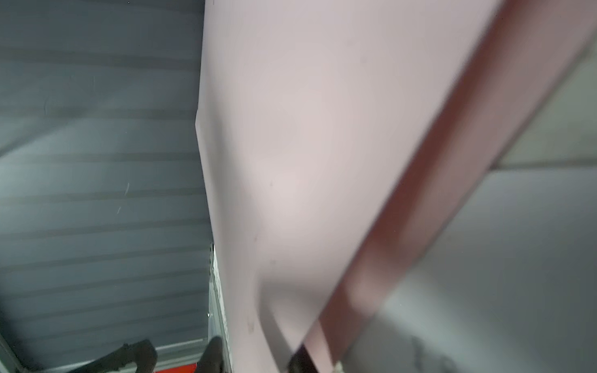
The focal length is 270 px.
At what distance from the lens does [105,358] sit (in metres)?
0.165

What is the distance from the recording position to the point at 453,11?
0.143ft

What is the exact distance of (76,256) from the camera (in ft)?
1.217

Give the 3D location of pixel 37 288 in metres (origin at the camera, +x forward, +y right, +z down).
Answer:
(0.368, -0.415, 0.152)

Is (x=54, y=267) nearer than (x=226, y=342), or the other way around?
(x=226, y=342)

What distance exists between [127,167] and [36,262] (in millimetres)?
208

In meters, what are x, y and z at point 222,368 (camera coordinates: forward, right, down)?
(0.073, -0.022, 0.048)

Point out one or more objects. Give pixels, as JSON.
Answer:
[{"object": "cover", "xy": [301, 149]}]

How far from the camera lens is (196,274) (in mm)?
488

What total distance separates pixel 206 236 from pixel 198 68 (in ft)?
0.839

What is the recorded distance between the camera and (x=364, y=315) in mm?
78

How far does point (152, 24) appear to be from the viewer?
277 millimetres

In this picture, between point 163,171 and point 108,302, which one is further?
point 108,302

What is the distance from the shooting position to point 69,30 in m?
0.249

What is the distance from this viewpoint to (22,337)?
15.81 inches

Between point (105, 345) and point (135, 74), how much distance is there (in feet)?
1.670

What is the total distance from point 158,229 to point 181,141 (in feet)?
0.490

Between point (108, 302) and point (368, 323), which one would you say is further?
point (108, 302)
